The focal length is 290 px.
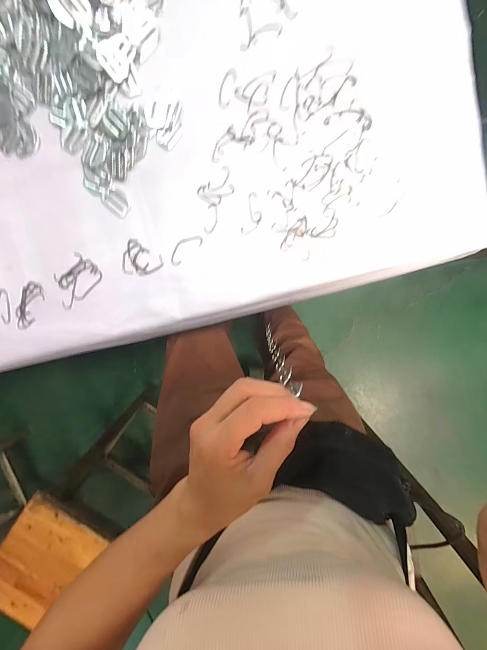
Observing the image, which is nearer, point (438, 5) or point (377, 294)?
point (438, 5)

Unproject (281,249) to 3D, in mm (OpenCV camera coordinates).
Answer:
(46, -89, 344)

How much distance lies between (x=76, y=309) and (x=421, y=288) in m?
1.158

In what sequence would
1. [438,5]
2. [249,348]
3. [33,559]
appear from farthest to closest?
[249,348], [33,559], [438,5]

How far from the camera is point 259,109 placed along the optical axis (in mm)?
324

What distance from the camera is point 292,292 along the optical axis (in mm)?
358

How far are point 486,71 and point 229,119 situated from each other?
1.365 metres

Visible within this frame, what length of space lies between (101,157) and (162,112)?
8.6cm

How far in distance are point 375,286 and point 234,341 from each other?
573 millimetres

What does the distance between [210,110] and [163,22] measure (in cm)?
10.0

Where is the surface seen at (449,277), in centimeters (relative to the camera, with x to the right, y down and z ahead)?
(76.6, -17.9, 108.0)

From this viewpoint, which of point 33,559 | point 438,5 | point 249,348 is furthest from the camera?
point 249,348

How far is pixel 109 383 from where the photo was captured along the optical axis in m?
1.185

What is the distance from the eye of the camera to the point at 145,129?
32.7cm

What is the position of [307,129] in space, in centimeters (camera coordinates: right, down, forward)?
(7.2, -21.9, 32.6)

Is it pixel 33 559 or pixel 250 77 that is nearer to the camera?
pixel 250 77

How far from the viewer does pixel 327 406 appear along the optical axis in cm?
51.7

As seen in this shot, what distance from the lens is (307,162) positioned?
0.330 m

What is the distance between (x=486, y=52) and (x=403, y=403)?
1.325m

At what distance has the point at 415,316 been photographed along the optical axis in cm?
112.5

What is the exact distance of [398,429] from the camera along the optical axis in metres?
1.185

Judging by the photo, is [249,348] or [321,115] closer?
[321,115]

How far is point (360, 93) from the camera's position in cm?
31.8
